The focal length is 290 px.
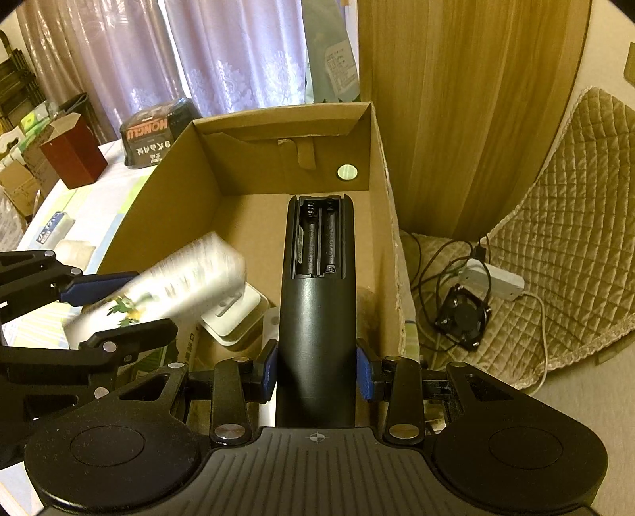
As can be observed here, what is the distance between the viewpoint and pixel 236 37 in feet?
3.264

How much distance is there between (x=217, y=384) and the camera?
0.259ft

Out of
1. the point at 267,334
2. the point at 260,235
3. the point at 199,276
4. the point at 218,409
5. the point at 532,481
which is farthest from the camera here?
the point at 260,235

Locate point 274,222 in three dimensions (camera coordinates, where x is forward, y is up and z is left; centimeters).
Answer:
(35.9, 6.4, 5.2)

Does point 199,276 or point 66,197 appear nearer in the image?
point 199,276

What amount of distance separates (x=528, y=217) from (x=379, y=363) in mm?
674

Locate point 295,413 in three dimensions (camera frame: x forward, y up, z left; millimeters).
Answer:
(117, -59, 9)

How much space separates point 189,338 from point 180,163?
18.5cm

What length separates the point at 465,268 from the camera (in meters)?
0.599

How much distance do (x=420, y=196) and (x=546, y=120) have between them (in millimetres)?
401

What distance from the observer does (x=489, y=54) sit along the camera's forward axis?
0.381 meters

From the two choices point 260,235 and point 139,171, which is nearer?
point 260,235

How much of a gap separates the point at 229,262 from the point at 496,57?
617mm

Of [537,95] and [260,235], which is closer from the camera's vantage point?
[260,235]

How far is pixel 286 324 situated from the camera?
13.4 centimetres

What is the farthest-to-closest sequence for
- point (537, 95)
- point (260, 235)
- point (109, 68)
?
point (109, 68), point (537, 95), point (260, 235)

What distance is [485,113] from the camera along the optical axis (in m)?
0.498

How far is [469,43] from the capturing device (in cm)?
37.4

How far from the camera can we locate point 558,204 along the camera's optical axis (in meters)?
0.451

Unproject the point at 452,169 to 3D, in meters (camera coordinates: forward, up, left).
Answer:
(0.641, 0.257, -0.330)

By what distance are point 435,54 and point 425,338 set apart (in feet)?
1.889

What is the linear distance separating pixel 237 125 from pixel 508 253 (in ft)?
2.204

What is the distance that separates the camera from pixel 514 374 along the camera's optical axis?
517mm
